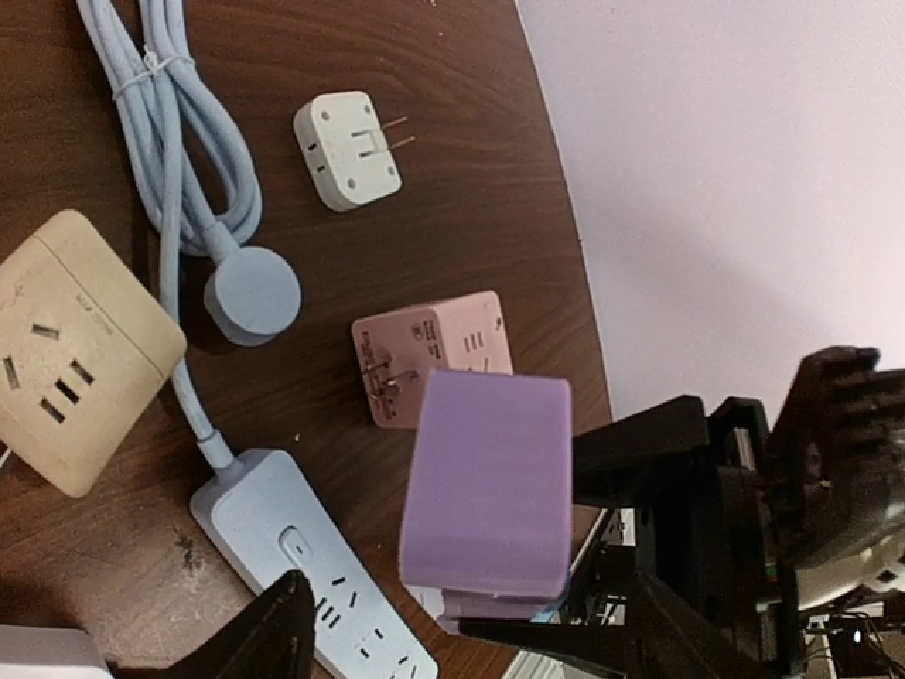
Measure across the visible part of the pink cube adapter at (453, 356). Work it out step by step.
Physical size ≈ 8.0 cm
Edge pixels: (362, 379), (506, 343)
Apparent size = √((506 - 362)² + (379 - 343)²) = 148 px
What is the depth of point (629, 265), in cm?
59.1
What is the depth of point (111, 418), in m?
0.10
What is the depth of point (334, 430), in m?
0.23
